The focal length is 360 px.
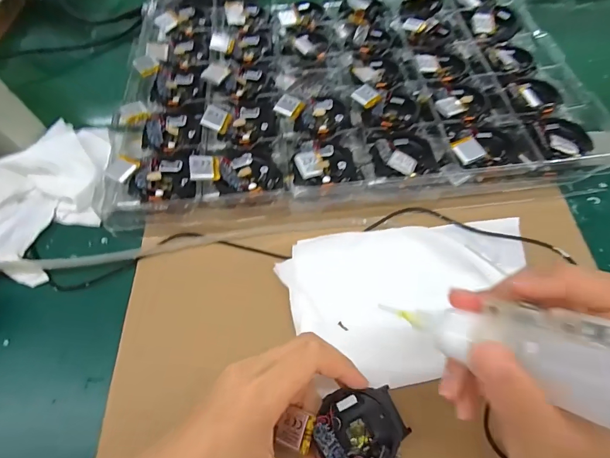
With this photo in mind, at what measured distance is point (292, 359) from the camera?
19.7 cm

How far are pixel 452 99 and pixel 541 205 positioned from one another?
0.125 meters

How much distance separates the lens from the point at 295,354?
19.9 cm

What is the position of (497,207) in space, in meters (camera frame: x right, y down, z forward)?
(0.173, -0.020, 0.317)

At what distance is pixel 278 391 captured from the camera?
19.0 centimetres

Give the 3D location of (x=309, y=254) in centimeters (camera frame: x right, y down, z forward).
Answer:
(0.4, 2.1, 29.6)

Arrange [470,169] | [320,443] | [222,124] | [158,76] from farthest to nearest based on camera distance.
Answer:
[158,76], [222,124], [470,169], [320,443]

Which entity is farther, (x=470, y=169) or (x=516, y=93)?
(x=516, y=93)

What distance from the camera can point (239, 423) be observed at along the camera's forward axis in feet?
0.598

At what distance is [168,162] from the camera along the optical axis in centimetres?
32.2

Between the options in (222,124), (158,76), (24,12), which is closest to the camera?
(222,124)

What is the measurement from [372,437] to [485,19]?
428 mm

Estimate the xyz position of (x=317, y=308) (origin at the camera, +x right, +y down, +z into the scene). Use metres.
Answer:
(0.010, 0.059, 0.275)

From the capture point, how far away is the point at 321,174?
0.980 ft

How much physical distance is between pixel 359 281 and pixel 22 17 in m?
0.584

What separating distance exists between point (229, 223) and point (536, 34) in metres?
0.380

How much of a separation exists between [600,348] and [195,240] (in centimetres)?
27.6

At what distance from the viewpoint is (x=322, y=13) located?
16.94 inches

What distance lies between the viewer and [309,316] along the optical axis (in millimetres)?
270

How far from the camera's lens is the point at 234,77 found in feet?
1.218

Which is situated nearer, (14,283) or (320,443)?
(320,443)

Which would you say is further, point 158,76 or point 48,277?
point 158,76

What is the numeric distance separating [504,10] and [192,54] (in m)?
0.354
